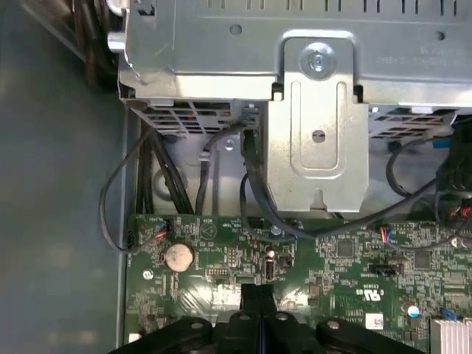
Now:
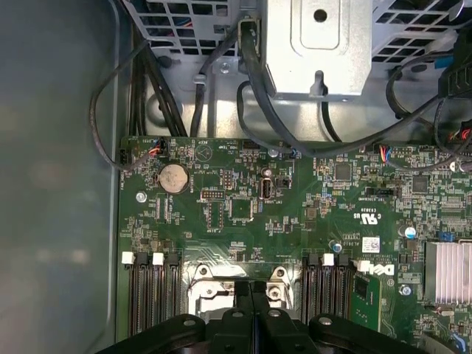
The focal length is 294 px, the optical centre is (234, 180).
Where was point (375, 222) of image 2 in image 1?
[378, 298]
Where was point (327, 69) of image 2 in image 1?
[326, 187]
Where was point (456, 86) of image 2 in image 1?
[453, 186]
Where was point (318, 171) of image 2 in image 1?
[320, 248]
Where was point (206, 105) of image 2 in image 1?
[210, 179]
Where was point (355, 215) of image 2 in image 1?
[357, 292]
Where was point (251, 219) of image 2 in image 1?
hidden
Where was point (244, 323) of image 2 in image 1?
on the gripper
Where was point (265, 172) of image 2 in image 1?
[269, 253]
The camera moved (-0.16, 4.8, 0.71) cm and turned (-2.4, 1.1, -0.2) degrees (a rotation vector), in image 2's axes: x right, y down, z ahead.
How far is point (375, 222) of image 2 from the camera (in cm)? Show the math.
Match in image 1: (378, 298)
Lens distortion: small
Corrected for the turn = (378, 298) rotated by (2.4, -1.1, 0.2) degrees = (369, 283)
Disparity in y = 283 - 222 = 61 px
Pixels from centre = 283 - 180 = 103 px
Depth = (focal length × move down - pixels from centre × move ahead) / disparity = (294 × 4.8 - 103 × 0.71) / 61 = (1411.2 - 73.13) / 61 = 1338.07 / 61 = 21.9 cm
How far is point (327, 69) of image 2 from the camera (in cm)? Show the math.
Match in image 1: (326, 187)
Lens distortion: small
Corrected for the turn = (326, 187) rotated by (2.4, -1.1, 0.2) degrees = (320, 175)
Disparity in y = 175 - 69 = 106 px
Pixels from centre = 175 - 180 = -5 px
Depth = (focal length × move down - pixels from centre × move ahead) / disparity = (294 × 4.8 - (-5) × 0.71) / 106 = (1411.2 - (-3.55)) / 106 = 1414.75 / 106 = 13.3 cm
